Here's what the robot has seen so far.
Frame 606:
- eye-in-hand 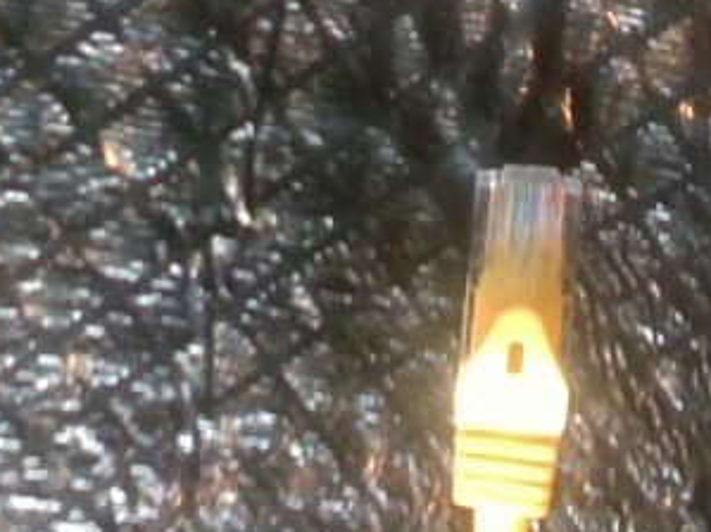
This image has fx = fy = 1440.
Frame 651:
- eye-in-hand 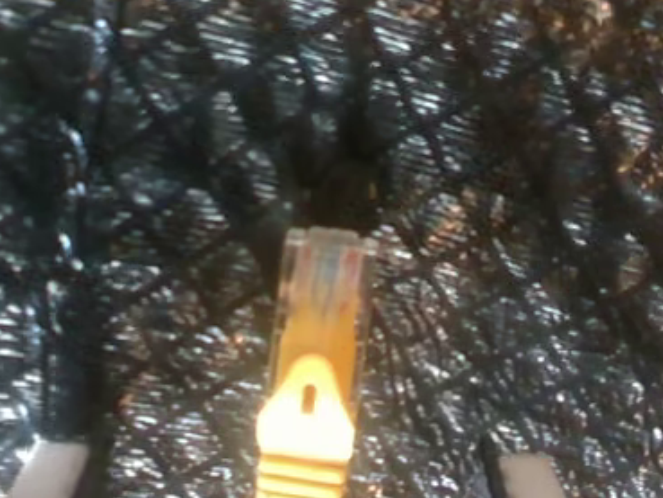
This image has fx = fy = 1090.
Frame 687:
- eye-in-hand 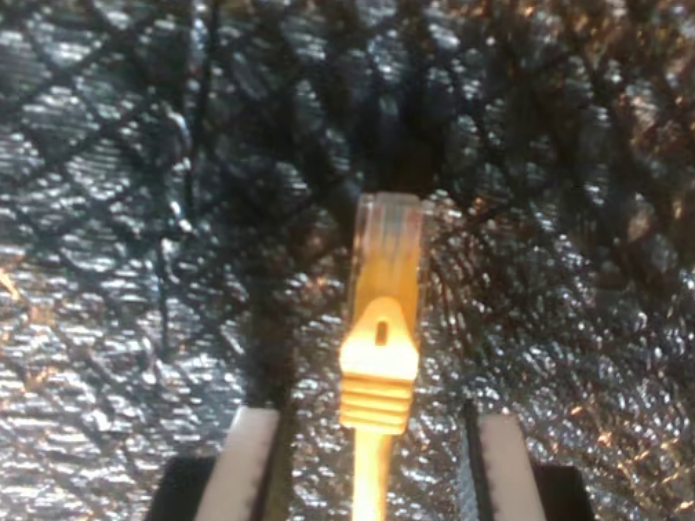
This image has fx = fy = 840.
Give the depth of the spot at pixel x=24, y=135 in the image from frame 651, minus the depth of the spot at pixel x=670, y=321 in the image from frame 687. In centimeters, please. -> -2.2cm.
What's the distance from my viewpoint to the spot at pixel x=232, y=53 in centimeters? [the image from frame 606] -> Approximately 14.9cm.
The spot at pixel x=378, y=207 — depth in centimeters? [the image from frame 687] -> Approximately 12.7cm.
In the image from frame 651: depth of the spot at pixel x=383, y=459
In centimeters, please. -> Approximately 15.4cm.
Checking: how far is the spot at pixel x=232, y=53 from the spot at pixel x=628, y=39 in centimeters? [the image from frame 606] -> Approximately 4.3cm.
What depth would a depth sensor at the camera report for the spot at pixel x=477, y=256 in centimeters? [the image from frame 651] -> Approximately 14.2cm.
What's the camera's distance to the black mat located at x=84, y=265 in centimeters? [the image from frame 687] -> Approximately 12.5cm.
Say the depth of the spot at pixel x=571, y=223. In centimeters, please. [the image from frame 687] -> Approximately 13.4cm.
